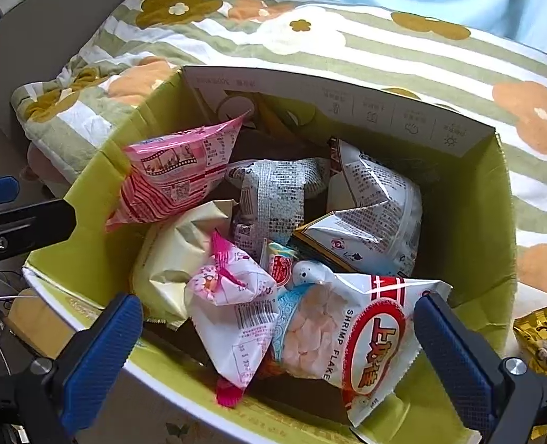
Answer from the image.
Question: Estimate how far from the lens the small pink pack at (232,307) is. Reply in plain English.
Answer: The small pink pack at (232,307) appears at a camera distance of 192 millimeters.

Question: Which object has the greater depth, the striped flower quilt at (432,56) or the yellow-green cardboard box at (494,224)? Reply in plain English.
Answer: Comparing the striped flower quilt at (432,56) with the yellow-green cardboard box at (494,224), the object at greater depth is the striped flower quilt.

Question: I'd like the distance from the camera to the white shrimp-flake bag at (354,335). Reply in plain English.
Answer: In this image, the depth of the white shrimp-flake bag at (354,335) is roughly 181 millimeters.

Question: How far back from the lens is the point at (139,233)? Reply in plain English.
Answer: Seen from the camera, the point at (139,233) lies at a depth of 284 millimeters.

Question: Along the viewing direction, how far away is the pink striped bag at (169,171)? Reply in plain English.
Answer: Looking through the camera, the pink striped bag at (169,171) is about 226 millimeters away.

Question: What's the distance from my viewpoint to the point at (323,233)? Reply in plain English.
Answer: From the viewpoint of this photo, the point at (323,233) is 213 millimeters away.

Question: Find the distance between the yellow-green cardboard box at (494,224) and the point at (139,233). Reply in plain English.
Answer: Going straight from the yellow-green cardboard box at (494,224) to the point at (139,233) covers 286 millimeters.

